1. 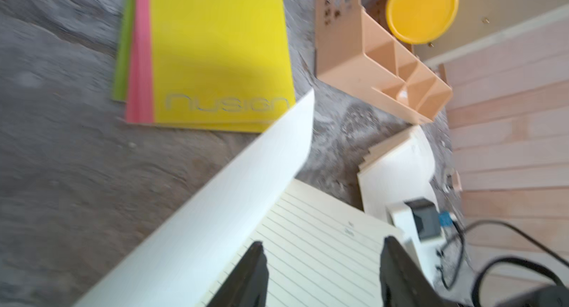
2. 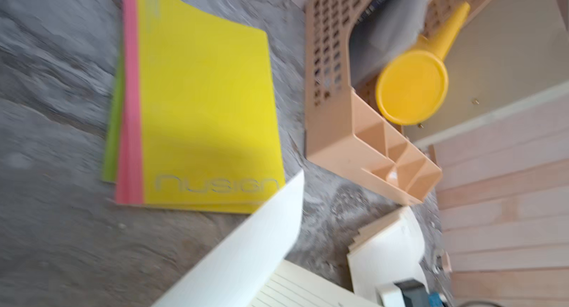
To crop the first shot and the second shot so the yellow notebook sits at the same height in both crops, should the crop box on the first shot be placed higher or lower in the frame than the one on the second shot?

higher

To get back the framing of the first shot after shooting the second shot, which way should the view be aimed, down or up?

down

